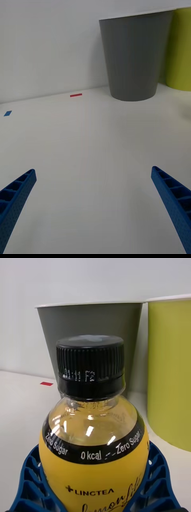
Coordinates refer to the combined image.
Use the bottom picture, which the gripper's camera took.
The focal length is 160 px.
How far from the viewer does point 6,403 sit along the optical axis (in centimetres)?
42.8

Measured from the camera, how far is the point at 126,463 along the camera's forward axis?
3.03 inches

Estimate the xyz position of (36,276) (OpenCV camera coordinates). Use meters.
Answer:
(-0.159, -0.301, 0.424)

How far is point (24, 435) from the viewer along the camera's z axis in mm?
311

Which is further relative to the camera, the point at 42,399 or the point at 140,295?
the point at 42,399

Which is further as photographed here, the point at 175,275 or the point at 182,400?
the point at 175,275

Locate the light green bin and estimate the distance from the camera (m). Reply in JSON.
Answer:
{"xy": [171, 369], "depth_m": 0.219}

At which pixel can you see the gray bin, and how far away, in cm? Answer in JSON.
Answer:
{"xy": [91, 322], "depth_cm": 22.4}

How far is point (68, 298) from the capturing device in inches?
16.36

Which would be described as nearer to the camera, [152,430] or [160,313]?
[160,313]

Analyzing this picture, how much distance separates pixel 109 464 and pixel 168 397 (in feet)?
0.662

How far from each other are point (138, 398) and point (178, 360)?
0.744 feet

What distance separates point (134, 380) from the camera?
1.465 ft

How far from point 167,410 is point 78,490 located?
220 millimetres

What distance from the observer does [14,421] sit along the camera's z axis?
0.352 metres

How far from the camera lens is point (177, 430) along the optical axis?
0.834 ft

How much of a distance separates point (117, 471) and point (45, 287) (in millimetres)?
494

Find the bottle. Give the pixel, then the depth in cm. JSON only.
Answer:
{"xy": [93, 444], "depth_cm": 7.5}

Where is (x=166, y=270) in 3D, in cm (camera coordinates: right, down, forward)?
(14.9, -23.6, 31.5)

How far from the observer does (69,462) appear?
0.245ft
